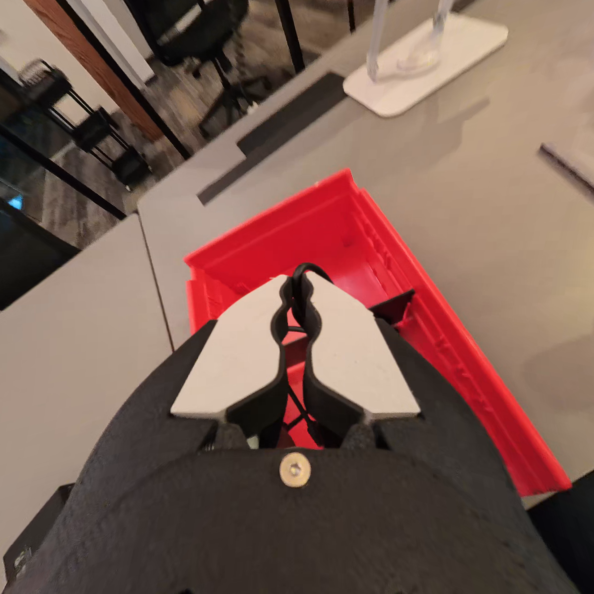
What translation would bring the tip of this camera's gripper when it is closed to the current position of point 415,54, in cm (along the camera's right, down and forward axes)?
(20.8, -41.4, 29.3)

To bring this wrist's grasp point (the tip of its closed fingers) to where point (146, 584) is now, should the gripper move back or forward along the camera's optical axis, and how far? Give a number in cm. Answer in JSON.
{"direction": "back", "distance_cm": 10.6}

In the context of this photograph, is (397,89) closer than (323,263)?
No

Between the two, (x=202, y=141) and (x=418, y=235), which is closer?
(x=418, y=235)

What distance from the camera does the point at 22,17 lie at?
2.270 m

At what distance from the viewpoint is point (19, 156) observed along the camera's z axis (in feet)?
11.247

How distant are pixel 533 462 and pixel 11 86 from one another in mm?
4881

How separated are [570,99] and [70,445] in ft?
2.771

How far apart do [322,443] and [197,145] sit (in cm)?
238.4

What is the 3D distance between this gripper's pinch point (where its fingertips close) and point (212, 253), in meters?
0.190

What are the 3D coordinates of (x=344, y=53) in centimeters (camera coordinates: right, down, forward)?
(10.2, -52.7, 53.9)

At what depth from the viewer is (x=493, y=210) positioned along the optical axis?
29.6 cm

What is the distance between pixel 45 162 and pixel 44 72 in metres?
0.822

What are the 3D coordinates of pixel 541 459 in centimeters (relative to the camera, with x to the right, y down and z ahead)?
(13.3, 8.8, 13.5)

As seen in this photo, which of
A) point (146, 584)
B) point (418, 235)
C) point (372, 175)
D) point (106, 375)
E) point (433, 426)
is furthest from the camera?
point (106, 375)

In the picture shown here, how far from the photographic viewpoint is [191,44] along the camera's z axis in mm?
1406

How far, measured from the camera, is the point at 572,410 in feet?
0.681

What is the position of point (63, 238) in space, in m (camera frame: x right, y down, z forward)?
(-2.005, -0.506, 2.141)

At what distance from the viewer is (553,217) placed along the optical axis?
27.1cm

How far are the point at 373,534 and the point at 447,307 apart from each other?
167 mm

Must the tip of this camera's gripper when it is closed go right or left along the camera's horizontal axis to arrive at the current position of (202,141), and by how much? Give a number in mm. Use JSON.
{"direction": "left", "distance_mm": 764}

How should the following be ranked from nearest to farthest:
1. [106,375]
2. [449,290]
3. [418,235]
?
[449,290]
[418,235]
[106,375]

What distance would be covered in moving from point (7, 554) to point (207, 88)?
3.150m

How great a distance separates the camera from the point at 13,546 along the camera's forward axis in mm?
321

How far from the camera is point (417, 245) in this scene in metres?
0.312

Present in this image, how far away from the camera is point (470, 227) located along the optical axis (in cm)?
29.8

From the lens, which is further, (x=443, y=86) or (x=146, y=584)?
(x=443, y=86)
